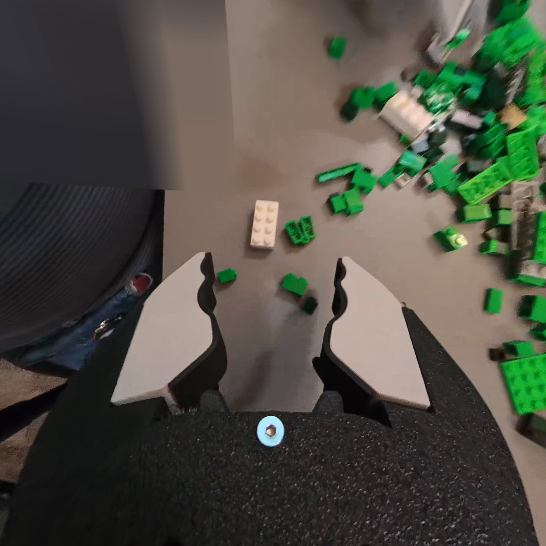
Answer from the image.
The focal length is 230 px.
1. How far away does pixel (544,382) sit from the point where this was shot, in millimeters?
146 mm
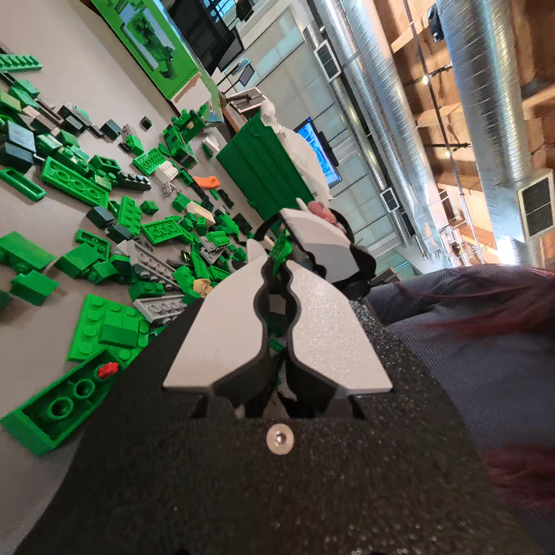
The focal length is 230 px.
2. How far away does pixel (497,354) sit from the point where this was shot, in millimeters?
273 mm
